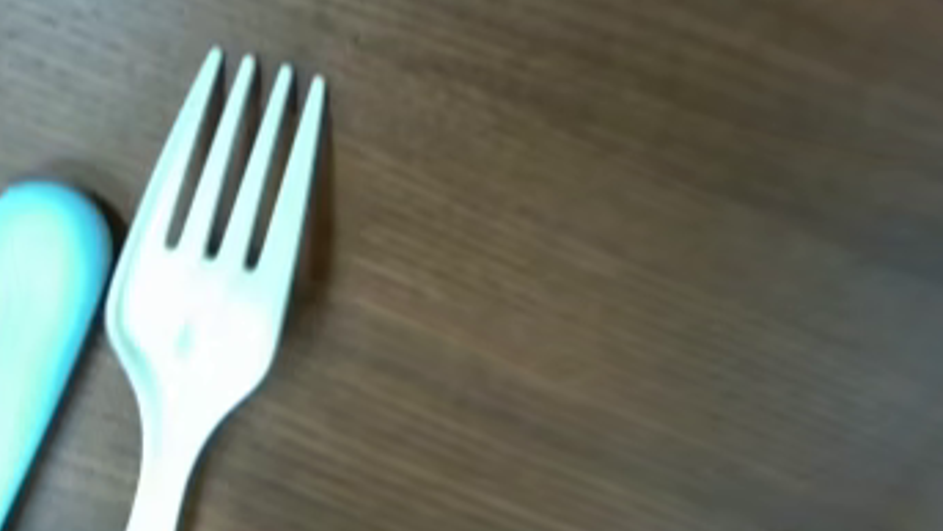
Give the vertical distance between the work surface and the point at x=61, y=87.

0.0 inches

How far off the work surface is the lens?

5.8 inches

